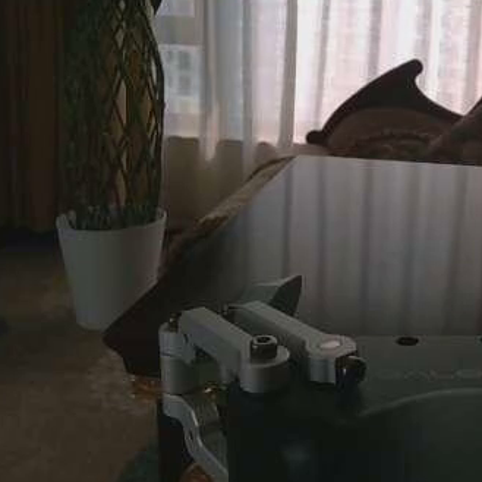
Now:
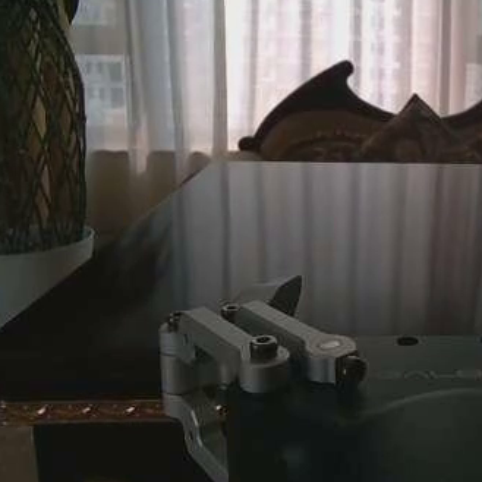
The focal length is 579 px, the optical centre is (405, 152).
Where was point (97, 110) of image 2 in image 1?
[172, 97]
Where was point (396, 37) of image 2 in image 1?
[464, 37]
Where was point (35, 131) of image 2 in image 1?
[118, 115]
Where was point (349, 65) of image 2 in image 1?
[419, 63]
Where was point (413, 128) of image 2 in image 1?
[481, 130]
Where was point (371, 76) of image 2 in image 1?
[437, 76]
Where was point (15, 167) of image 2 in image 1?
[99, 149]
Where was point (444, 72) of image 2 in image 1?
out of view
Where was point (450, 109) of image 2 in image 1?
out of view
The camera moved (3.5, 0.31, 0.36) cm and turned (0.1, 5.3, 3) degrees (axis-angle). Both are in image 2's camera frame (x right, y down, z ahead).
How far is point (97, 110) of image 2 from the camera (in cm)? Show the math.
Match in image 1: (172, 97)
Lens distortion: small
Without the rotation = (172, 97) rotated by (-0.1, -5.3, -3) degrees = (105, 110)
Disparity in x = 105 - 97 = 8 px, too small to triangulate
Depth by eye ≈ 242.5 cm
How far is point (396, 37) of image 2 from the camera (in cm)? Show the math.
Match in image 1: (464, 37)
Lens distortion: small
Without the rotation = (464, 37) rotated by (-0.1, -5.3, -3) degrees = (404, 37)
Disparity in x = 404 - 396 = 8 px, too small to triangulate
Depth by eye ≈ 247.5 cm
